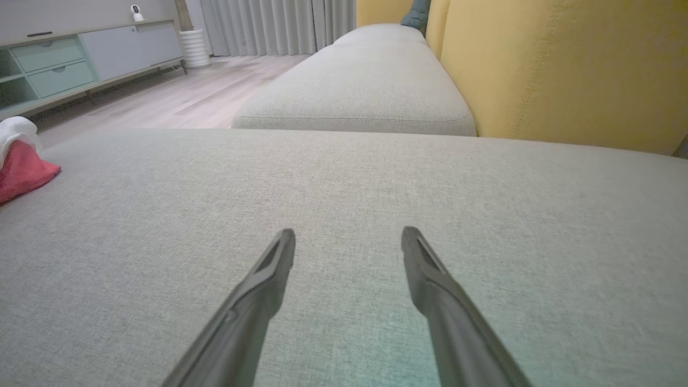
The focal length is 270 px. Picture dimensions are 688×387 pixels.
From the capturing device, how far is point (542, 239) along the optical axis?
0.19 m

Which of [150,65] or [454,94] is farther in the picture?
[150,65]

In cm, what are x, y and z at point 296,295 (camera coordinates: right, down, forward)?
(-2.9, 5.0, 16.4)

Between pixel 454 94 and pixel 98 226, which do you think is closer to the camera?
pixel 98 226

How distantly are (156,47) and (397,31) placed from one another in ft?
7.21

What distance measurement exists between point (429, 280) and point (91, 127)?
226.0cm

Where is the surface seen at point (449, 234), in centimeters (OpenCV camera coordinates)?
(7.8, 1.5, 19.6)

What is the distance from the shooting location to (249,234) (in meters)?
0.20

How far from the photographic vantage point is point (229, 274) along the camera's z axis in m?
0.18

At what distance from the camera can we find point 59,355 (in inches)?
5.69

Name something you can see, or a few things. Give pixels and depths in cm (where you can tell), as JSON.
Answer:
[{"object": "garment", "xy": [21, 169]}, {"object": "low cabinet", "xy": [70, 59], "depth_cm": 166.6}]

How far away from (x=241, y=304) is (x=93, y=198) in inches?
11.61

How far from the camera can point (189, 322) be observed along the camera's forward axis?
15.5cm

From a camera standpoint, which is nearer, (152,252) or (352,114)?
(152,252)

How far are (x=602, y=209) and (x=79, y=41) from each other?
278.6 cm

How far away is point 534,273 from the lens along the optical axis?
0.553ft

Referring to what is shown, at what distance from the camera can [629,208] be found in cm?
21.8

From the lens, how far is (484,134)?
21.73 inches
